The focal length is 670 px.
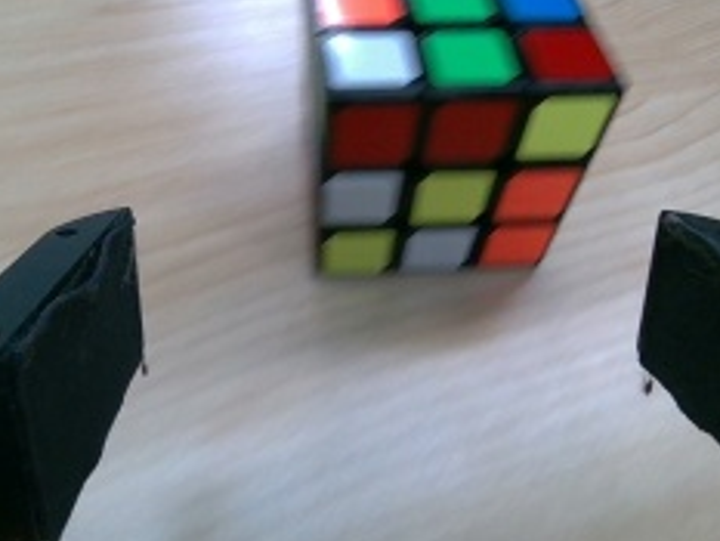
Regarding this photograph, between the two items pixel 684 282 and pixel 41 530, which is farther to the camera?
pixel 684 282

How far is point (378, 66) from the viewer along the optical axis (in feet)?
0.392

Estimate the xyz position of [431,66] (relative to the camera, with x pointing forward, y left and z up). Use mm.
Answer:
(121, -13, 37)

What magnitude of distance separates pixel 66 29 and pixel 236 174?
0.285 feet

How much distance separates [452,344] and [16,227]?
0.110 meters

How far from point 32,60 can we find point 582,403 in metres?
0.183

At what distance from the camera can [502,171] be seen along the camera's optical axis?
136mm

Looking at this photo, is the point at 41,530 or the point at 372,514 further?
the point at 372,514

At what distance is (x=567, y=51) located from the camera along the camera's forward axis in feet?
0.412

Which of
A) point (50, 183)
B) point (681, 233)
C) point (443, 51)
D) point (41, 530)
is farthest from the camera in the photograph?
point (50, 183)

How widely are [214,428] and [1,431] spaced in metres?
0.075

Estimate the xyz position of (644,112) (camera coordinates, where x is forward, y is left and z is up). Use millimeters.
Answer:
(204, -85, 48)

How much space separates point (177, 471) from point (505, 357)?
0.243ft

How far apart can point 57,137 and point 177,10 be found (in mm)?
66

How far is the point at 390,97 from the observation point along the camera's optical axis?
11.7cm

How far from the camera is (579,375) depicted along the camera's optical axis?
5.97 inches

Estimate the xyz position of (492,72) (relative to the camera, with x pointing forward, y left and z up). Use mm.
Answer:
(121, -24, 36)

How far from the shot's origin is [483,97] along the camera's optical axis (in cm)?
11.9

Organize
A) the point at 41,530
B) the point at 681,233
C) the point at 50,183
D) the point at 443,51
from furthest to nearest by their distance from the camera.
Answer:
the point at 50,183, the point at 443,51, the point at 681,233, the point at 41,530

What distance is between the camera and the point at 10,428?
0.065 metres

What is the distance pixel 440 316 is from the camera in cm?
15.7

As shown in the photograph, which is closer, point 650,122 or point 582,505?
point 582,505

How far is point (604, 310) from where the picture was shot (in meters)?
0.162
